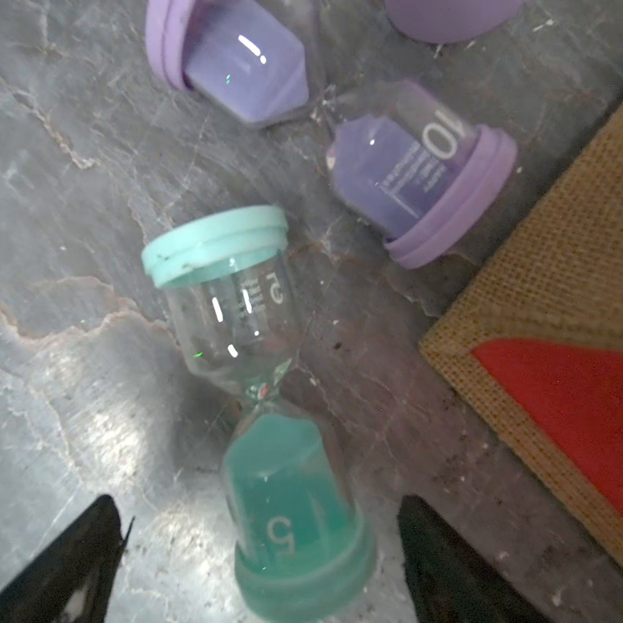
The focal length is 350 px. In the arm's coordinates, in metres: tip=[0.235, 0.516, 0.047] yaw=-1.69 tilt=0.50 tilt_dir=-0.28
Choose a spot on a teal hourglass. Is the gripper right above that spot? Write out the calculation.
Teal hourglass: at (287, 508)
Spot straight below the gripper: (270, 511)
Offset right in the picture ≈ 0.004 m
Offset up in the picture ≈ 0.000 m
Picture right, in the arm's axes = (cos(yaw), sin(yaw)) = (cos(-1.69), sin(-1.69)) = (-0.119, -0.993)
Picture up, in the arm's axes = (-sin(yaw), cos(yaw)) = (0.993, -0.119)
Move = offset right × picture right + offset up × picture up = 0.004 × (-0.119, -0.993) + 0.000 × (0.993, -0.119) = (0.000, -0.004) m
New position = tip + move = (0.235, 0.516) + (0.000, -0.004) = (0.235, 0.512) m
Length of the move = √(0.000² + (-0.004)²) = 0.004 m
Lined up (within 0.02 m)? 0.004 < 0.02, so yes
